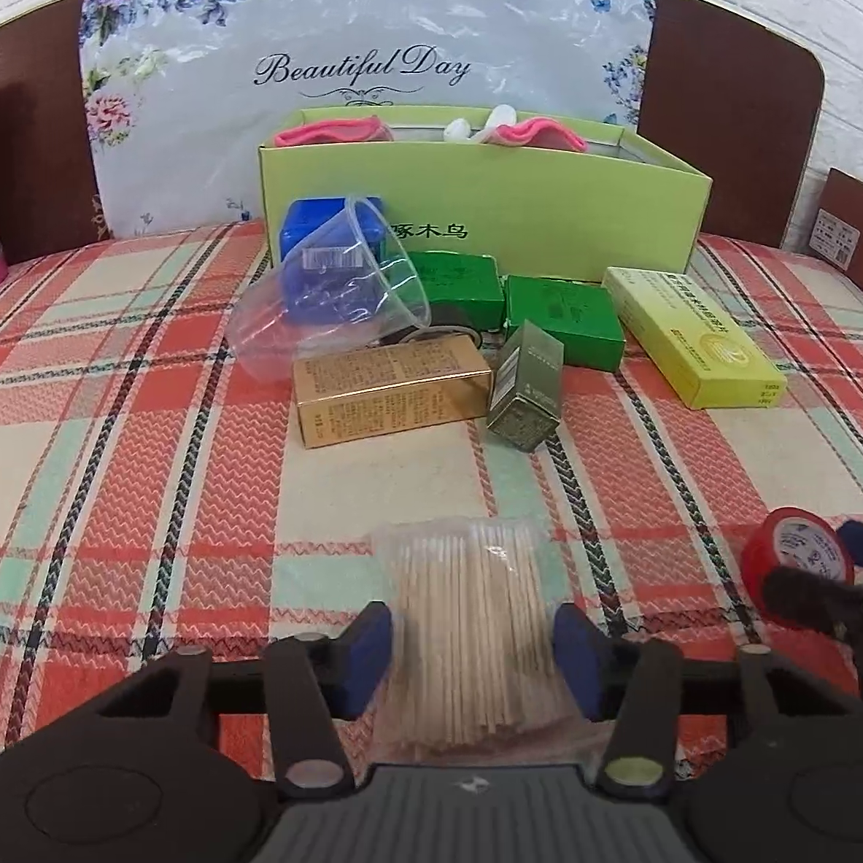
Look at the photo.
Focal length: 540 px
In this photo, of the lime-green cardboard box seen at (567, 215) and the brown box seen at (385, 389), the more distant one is the lime-green cardboard box.
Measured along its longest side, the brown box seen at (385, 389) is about 8.0 cm.
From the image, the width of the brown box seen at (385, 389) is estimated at 3.7 cm.
